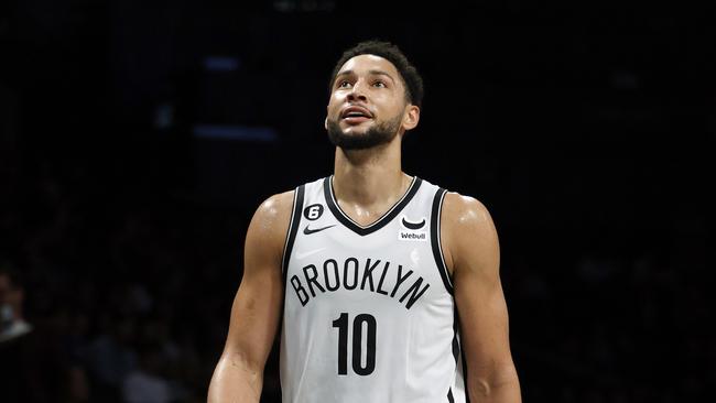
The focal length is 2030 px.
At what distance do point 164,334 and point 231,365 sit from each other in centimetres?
1136

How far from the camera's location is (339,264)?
6.69m

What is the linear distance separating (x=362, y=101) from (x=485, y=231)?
2.08 feet

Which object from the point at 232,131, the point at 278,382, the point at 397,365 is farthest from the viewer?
the point at 232,131

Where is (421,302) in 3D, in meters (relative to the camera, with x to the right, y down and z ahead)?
(0.21, 0.33, 6.64)

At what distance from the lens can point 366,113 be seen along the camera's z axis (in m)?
6.91

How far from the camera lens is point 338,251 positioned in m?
6.74

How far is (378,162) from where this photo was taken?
7020 mm

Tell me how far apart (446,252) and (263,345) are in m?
0.70

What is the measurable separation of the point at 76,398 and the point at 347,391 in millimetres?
7383

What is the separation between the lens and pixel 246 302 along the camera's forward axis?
22.4ft

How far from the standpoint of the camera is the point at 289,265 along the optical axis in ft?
22.3

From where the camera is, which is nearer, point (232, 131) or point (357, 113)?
point (357, 113)

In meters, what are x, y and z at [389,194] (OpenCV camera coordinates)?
(0.11, -0.02, 7.05)

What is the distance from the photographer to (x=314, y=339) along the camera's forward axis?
6.66m

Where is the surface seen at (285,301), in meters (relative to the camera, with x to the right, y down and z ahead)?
(-0.24, 0.34, 6.85)

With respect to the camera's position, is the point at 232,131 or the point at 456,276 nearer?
the point at 456,276

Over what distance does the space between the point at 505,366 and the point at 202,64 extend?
19697 millimetres

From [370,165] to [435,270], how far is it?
539 mm

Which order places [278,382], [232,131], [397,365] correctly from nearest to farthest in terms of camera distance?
[397,365] < [278,382] < [232,131]

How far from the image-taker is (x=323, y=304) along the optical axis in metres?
6.66

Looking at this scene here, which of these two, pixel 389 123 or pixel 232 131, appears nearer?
pixel 389 123

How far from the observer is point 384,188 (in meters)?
7.04
